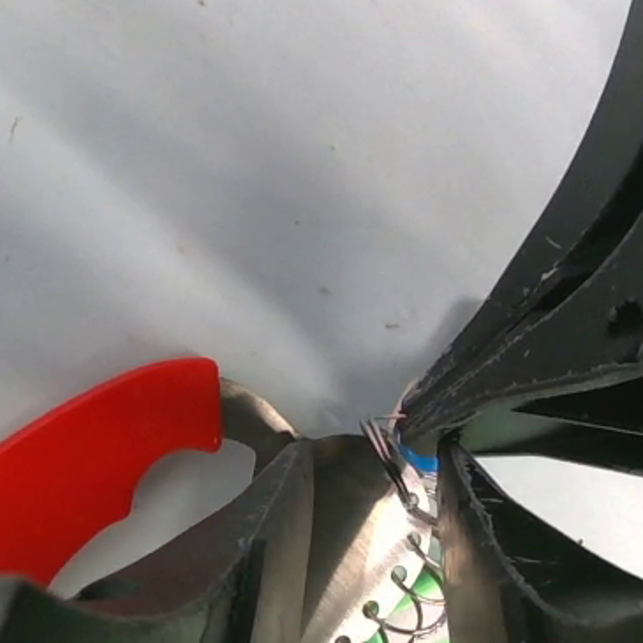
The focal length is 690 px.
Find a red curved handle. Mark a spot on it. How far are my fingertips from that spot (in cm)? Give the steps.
Where the fingertips would meet: pixel (370, 457), depth: about 14.9 cm
Red curved handle: pixel (23, 509), depth: about 13.2 cm
Forward = object depth - fingertip depth = 13.2 - 14.9 = -1.7 cm
Right of the fingertips: about -6.7 cm
Down from the fingertips: about 0.8 cm
Straight-line distance = sqrt(forward^2 + right^2 + down^2) = sqrt((-1.7)^2 + (-6.7)^2 + 0.8^2) = 7.0 cm
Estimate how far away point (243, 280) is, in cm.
16.1
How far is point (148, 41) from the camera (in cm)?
15.3
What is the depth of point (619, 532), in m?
0.22
